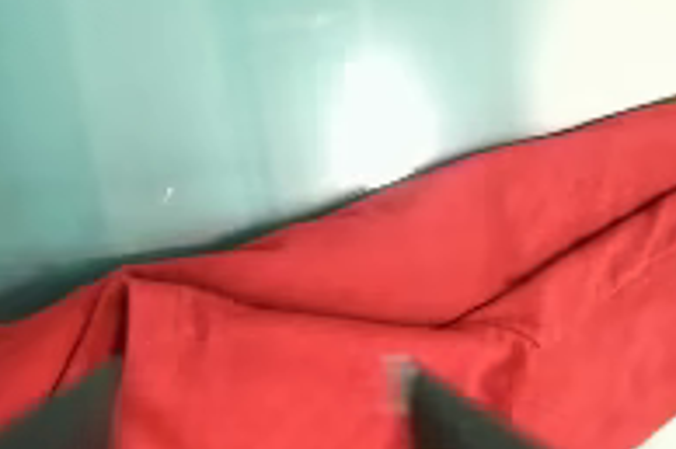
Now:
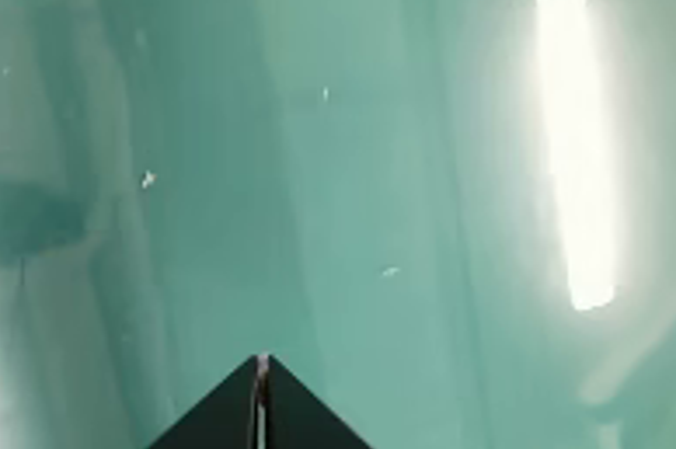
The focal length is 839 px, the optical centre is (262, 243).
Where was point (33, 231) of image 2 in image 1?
out of view
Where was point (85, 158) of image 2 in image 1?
out of view
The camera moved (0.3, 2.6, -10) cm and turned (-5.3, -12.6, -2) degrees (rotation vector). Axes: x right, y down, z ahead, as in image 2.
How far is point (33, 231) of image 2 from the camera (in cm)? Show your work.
Match in image 1: out of view, so can't triangulate
Depth ≈ 36.1 cm
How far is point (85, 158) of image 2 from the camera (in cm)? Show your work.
Match in image 1: out of view, so can't triangulate
Depth ≈ 36.3 cm
